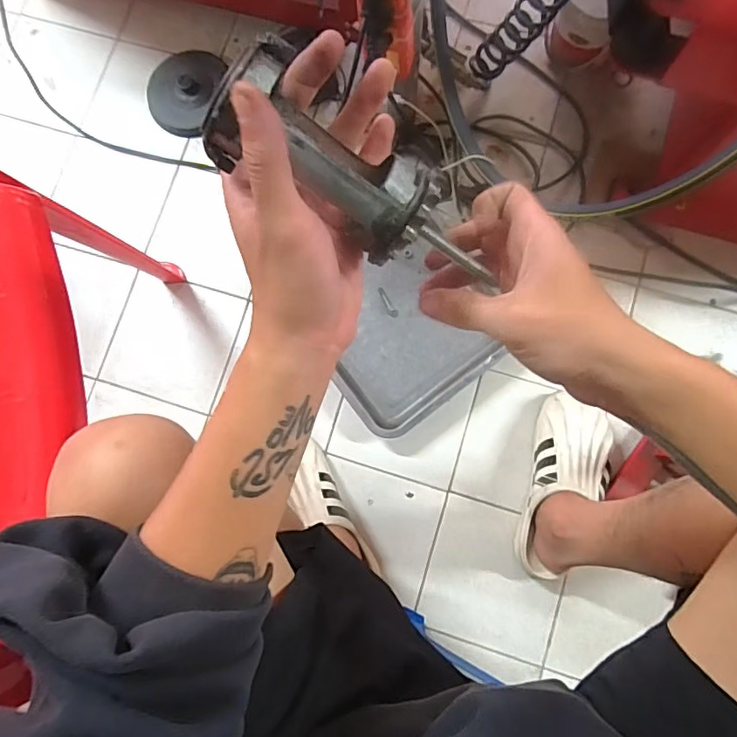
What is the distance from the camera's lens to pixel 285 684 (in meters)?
0.356

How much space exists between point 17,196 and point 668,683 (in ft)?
2.246

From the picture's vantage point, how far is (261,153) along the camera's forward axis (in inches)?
8.45

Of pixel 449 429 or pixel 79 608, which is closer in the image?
pixel 79 608

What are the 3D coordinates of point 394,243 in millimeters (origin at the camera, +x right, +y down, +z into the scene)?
(13, -62, 256)

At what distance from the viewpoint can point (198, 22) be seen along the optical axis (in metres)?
1.004

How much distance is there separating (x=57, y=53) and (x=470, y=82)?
2.669 ft

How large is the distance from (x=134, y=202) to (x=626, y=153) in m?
0.924

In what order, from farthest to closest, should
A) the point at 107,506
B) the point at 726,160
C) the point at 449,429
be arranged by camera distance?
the point at 449,429, the point at 726,160, the point at 107,506

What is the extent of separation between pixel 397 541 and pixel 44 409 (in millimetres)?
534

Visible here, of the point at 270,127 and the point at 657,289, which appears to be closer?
the point at 270,127

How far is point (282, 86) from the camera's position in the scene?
0.258 m

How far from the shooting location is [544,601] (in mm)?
786

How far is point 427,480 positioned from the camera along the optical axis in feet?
2.685

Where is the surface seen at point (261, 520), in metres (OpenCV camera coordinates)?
(-0.057, 0.081, 0.277)

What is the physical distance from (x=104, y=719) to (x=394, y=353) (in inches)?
26.01

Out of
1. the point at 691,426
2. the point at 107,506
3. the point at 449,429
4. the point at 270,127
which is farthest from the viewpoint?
the point at 449,429

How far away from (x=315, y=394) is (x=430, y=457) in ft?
1.894

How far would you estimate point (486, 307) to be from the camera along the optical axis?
0.274 metres

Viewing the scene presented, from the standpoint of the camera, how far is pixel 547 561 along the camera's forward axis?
0.723 m

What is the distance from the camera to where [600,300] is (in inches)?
10.44

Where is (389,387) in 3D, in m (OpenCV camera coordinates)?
(0.035, 0.031, 0.847)

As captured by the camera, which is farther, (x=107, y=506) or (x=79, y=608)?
(x=107, y=506)
